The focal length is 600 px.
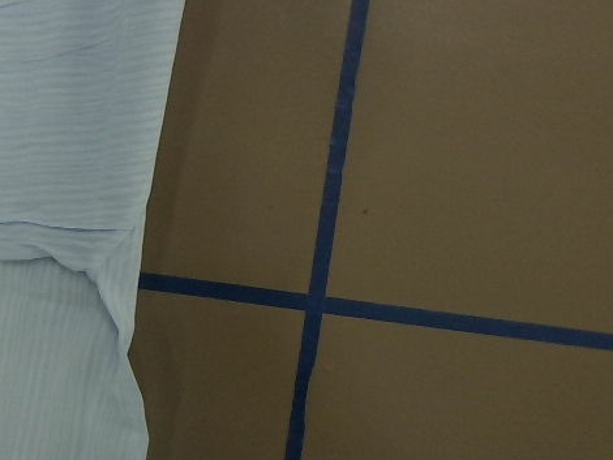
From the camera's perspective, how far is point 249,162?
0.346 meters

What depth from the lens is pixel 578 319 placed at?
14.03 inches

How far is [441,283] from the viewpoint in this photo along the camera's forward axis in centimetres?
35.2

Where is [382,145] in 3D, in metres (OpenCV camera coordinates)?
(0.044, -0.049, 0.348)

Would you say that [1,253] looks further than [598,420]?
No

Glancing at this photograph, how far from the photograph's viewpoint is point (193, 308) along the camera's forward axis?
1.140 ft

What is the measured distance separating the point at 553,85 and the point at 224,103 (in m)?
0.188

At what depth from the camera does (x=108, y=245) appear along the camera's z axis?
0.330 metres

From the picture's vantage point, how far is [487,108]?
349mm

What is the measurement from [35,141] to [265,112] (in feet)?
0.434

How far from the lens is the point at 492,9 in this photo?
347 mm

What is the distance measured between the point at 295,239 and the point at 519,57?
0.164 m

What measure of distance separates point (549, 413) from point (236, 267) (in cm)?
19.9

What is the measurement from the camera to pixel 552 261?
1.162ft

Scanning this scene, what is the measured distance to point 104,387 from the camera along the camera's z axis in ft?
1.131

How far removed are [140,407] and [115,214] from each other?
0.361 ft

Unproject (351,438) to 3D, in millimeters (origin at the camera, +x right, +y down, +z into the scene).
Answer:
(26, 121, 354)

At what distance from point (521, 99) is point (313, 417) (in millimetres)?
218

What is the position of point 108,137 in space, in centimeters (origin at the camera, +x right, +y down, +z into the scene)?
(-11.1, -5.2, 33.1)
